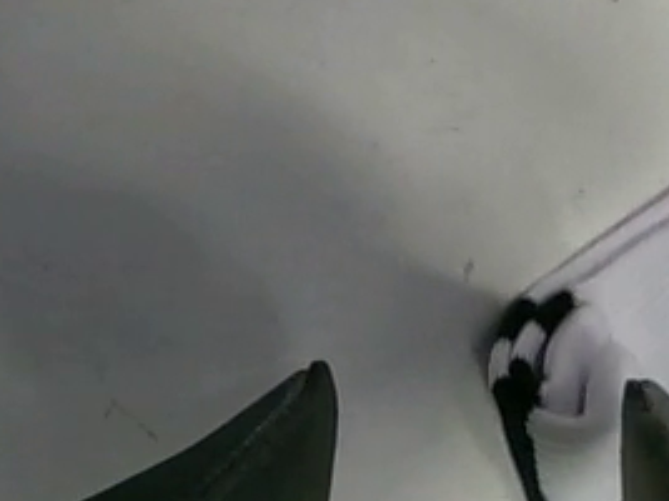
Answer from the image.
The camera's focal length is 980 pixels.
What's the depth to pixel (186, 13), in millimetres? 123 millimetres.
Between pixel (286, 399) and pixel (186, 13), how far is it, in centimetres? 4.9 centimetres.
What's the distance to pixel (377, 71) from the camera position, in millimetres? 139 millimetres.
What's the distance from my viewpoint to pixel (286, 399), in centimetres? 13.0 centimetres.
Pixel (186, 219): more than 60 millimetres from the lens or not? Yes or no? Yes.
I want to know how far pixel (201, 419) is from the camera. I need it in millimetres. 156 millimetres.
